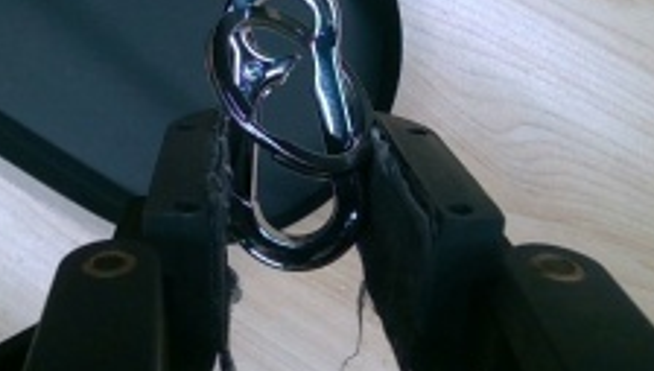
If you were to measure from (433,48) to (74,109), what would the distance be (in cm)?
15.5

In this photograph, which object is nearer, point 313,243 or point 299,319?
point 313,243

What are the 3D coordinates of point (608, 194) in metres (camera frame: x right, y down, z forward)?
(0.121, 0.003, 0.295)

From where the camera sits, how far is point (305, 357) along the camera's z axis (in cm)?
27.9

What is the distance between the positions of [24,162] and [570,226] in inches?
9.29

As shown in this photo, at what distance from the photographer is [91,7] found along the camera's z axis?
0.25m

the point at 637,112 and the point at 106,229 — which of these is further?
the point at 637,112

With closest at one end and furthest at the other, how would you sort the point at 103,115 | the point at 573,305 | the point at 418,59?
the point at 573,305 → the point at 103,115 → the point at 418,59

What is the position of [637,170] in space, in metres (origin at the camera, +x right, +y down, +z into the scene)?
(0.134, -0.007, 0.296)

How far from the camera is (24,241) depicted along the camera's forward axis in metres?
0.26

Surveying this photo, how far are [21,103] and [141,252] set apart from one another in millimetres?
209

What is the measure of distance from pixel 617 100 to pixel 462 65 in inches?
2.76

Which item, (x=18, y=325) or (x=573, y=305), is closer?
(x=573, y=305)

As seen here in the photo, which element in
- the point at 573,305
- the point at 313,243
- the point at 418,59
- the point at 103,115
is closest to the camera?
the point at 573,305

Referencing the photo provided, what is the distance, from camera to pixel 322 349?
28.0 centimetres

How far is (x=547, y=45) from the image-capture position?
0.936 ft

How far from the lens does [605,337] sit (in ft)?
0.22

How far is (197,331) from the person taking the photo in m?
0.08

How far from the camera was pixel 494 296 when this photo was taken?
8.0cm

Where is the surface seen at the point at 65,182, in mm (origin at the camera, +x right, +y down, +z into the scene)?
(-109, -1, 254)

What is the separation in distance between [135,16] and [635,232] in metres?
0.23

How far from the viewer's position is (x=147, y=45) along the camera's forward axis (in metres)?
0.26

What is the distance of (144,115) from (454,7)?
0.14m
